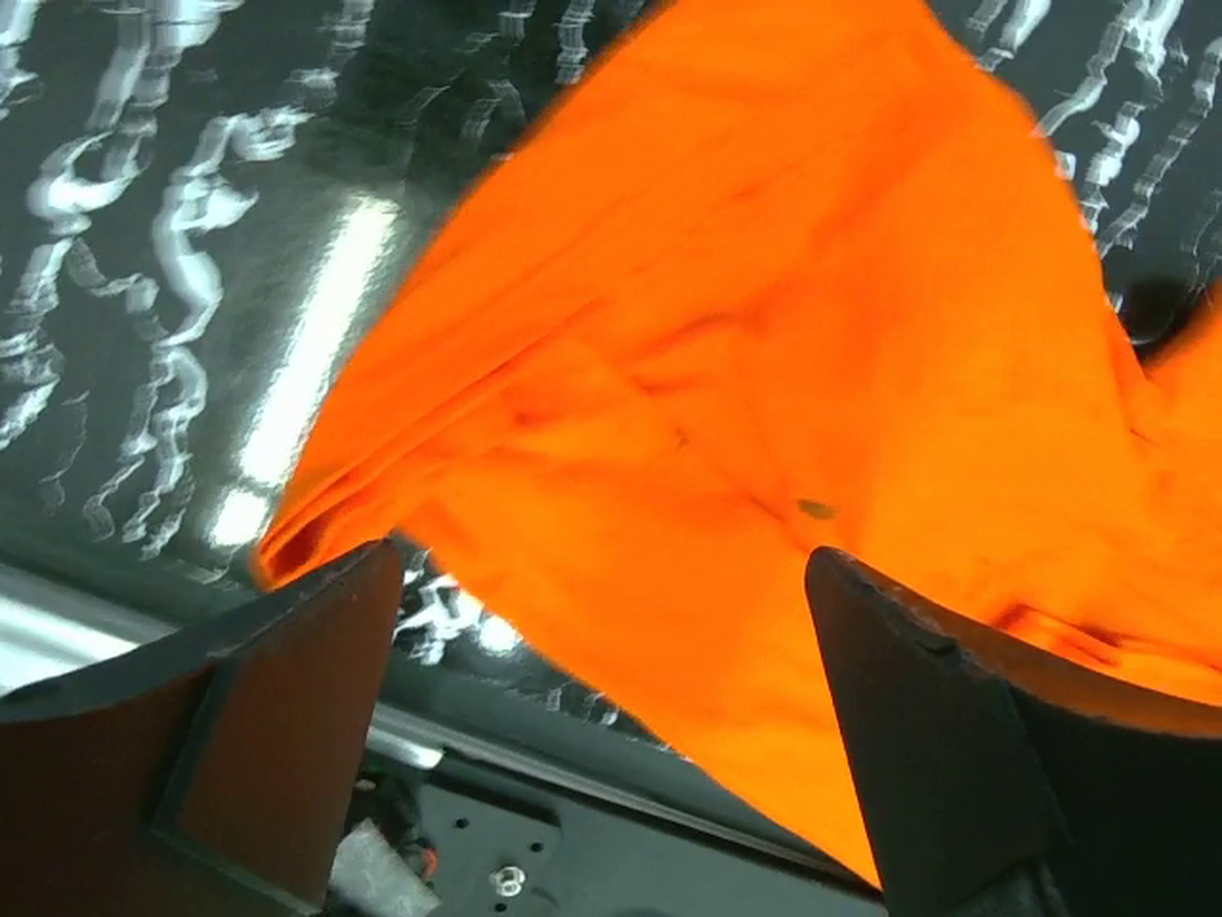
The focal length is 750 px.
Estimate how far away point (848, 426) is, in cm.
33.5
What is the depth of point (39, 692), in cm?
7.3
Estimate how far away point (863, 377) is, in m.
0.329
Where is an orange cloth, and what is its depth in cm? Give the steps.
Location: (774, 306)
Endpoints: (677, 747), (1002, 88)
Span in the image = sqrt((1002 - 677)^2 + (747 - 88)^2) = 735 px
Real span ≈ 32.5 cm
Distance from the camera = focal length * real span / span in the image = 750 * 32.5 / 735 = 33.2 cm
